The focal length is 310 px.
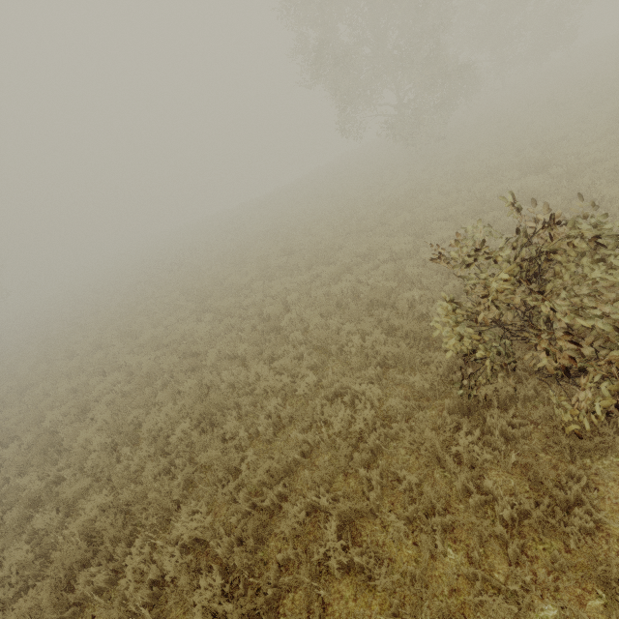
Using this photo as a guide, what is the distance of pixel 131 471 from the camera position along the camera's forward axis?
6617mm

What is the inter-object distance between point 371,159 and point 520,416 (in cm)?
2848

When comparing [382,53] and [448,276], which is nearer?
[448,276]

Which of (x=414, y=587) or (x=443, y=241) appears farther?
(x=443, y=241)

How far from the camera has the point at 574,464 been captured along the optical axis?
4027 mm

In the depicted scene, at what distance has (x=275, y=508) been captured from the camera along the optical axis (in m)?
5.14

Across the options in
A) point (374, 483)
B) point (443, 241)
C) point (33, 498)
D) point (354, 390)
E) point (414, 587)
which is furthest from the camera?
point (443, 241)

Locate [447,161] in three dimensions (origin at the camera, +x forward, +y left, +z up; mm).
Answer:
(17891, -7967, 8582)

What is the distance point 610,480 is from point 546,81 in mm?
32341

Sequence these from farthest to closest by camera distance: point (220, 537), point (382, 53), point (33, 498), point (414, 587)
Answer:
point (382, 53), point (33, 498), point (220, 537), point (414, 587)

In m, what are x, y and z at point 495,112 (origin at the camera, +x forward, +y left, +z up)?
(21.02, -12.64, 13.36)

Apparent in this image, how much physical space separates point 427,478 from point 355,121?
1062 inches

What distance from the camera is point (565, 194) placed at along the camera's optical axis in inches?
345

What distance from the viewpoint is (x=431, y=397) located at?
571 centimetres

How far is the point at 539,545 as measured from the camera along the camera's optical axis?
354 cm

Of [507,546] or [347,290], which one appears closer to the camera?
[507,546]

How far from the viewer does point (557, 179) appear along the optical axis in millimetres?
10109

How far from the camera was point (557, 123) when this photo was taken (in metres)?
15.3

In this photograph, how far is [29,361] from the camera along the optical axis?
1786cm

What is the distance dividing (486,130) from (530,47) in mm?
14548
